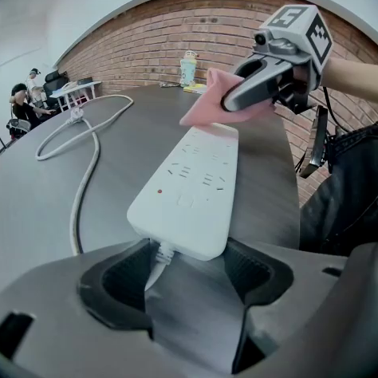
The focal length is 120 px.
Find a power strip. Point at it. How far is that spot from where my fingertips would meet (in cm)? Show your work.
Where the fingertips would meet: pixel (195, 236), depth: about 11.0 cm
Power strip: pixel (189, 182), depth: about 12.1 cm
Forward = object depth - fingertip depth = 12.1 - 11.0 = 1.1 cm
Right of the fingertips: about -0.6 cm
Down from the fingertips: about -5.2 cm
Straight-line distance = sqrt(forward^2 + right^2 + down^2) = sqrt(1.1^2 + (-0.6)^2 + (-5.2)^2) = 5.3 cm
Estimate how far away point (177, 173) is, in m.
0.126
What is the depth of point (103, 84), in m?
1.141
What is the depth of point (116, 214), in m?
0.119
